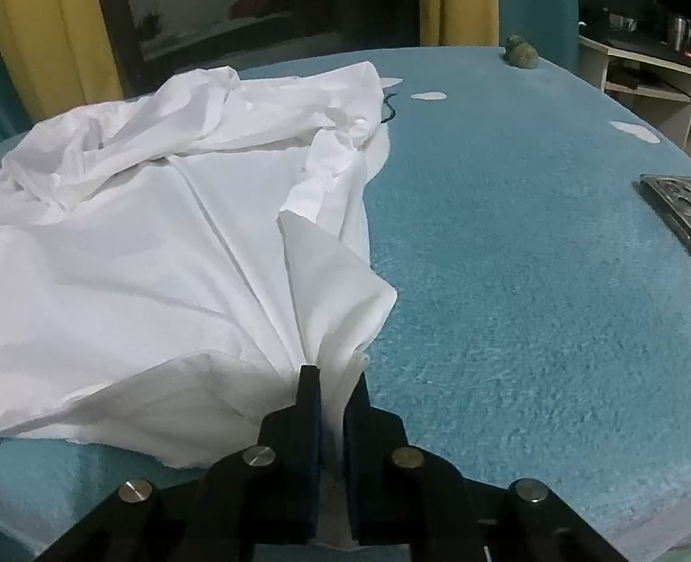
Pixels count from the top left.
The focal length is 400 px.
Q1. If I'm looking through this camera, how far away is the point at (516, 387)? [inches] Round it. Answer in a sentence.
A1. The point at (516, 387) lies at roughly 5 in from the camera.

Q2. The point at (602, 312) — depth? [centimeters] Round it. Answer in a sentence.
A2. From the viewpoint of this photo, the point at (602, 312) is 14 cm away.

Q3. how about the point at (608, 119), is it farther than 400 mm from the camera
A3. no

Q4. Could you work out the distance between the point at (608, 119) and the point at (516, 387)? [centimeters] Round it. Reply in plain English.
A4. Straight-line distance, the point at (608, 119) to the point at (516, 387): 29 cm.

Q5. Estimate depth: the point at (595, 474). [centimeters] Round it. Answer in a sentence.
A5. The depth of the point at (595, 474) is 9 cm.

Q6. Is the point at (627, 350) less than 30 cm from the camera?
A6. yes

